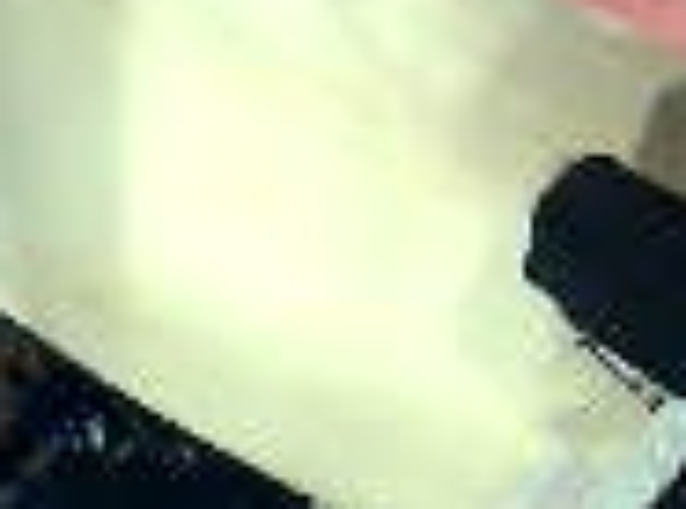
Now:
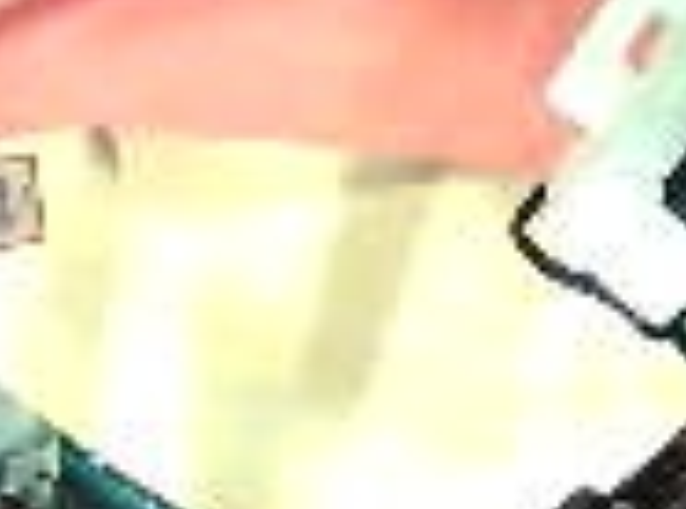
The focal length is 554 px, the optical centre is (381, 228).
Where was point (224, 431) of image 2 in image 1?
out of view
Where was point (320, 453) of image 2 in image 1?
[110, 189]
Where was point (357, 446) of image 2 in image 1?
[167, 164]
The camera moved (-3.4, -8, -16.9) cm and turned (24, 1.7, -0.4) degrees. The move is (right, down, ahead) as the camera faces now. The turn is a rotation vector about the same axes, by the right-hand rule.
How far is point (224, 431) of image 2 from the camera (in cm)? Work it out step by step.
Same point in image 1: out of view, so can't triangulate
Depth by eye ≈ 30.2 cm
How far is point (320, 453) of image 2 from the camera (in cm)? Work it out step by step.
Same point in image 1: (110, 189)
Lens distortion: too large to triangulate
Depth by eye ≈ 28.2 cm
